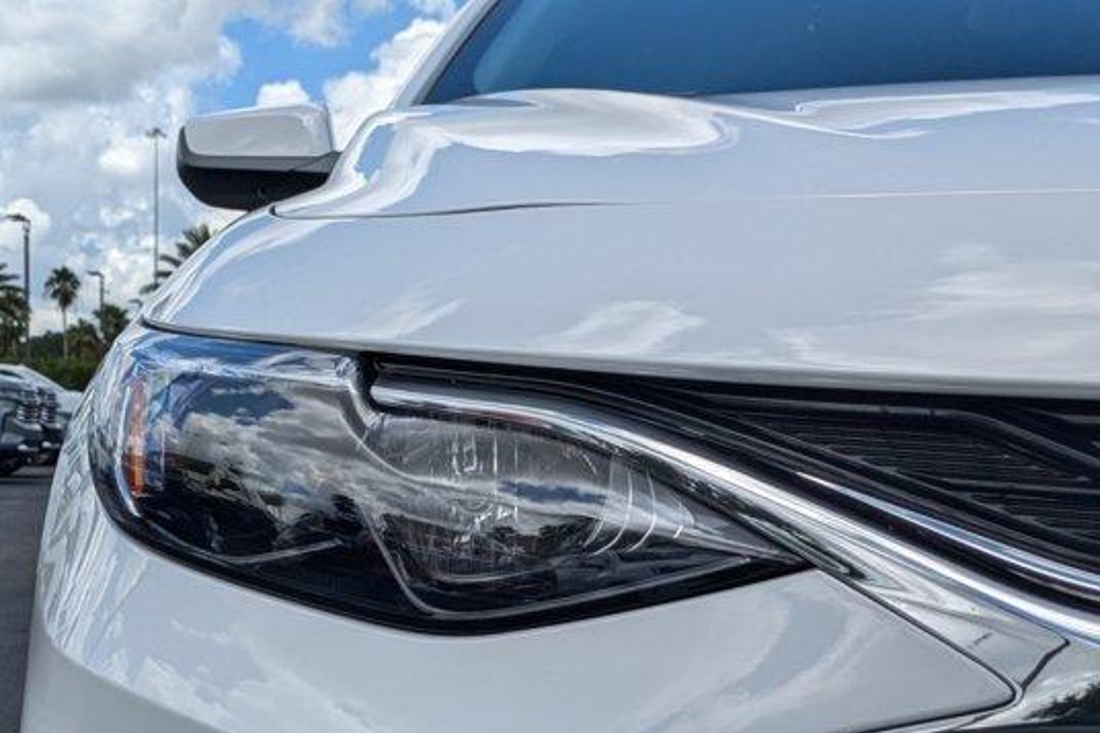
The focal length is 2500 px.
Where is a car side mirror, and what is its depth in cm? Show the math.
Position in the image: (257, 155)
Edge pixels: (179, 167), (333, 144)
Span in pixels = √((333 − 179)² + (167 − 144)²) = 156 px
Physical span ≈ 22.0 cm
Distance = focal length × physical span ÷ span in pixels = 2500 × 22.0 ÷ 156 = 352.6 cm
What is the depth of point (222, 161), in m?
3.53
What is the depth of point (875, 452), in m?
2.89
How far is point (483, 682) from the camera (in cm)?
290.4
